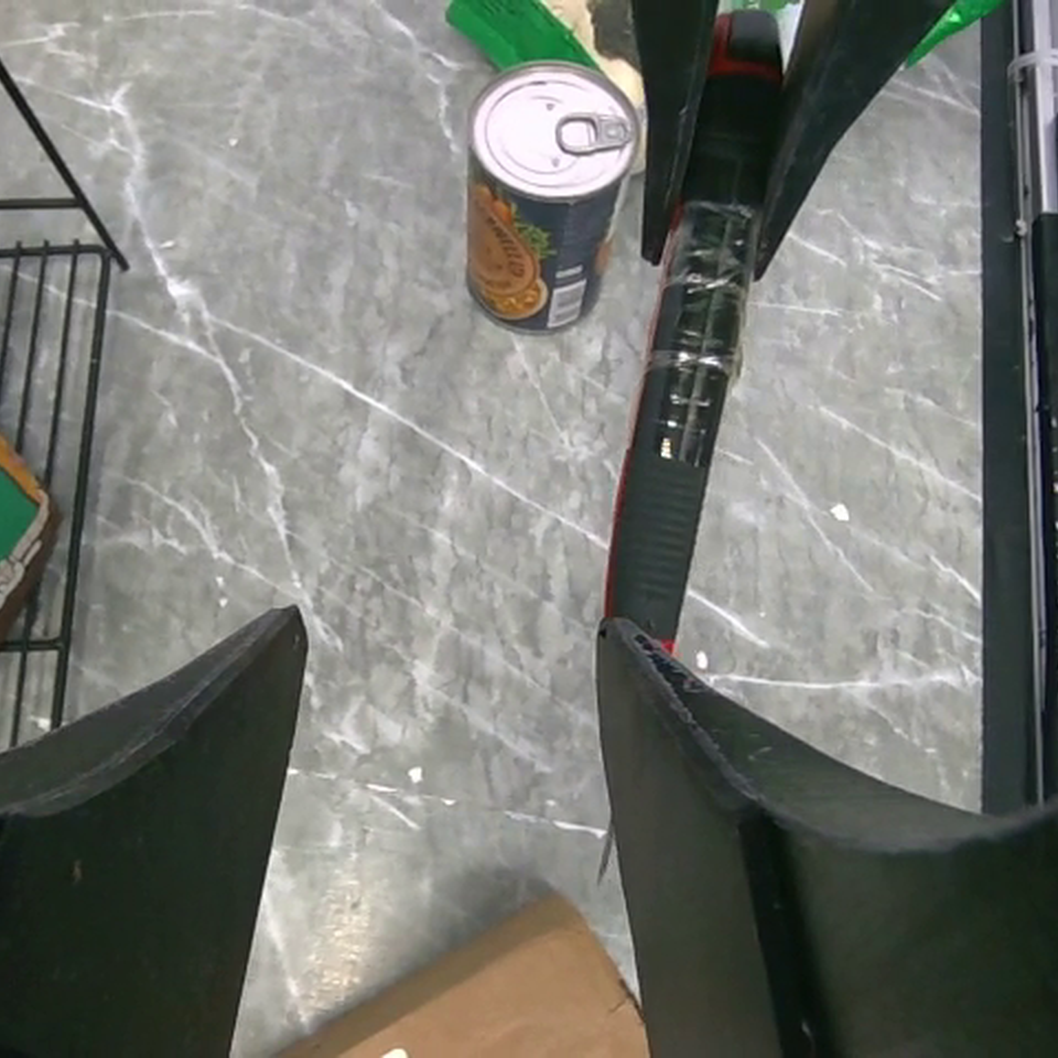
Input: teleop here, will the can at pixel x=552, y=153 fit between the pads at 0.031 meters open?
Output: nope
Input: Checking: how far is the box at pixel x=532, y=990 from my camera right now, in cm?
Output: 28.7
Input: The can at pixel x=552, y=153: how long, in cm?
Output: 12.4
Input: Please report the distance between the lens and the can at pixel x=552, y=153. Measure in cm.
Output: 36.6
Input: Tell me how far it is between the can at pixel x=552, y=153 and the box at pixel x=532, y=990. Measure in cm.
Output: 32.5
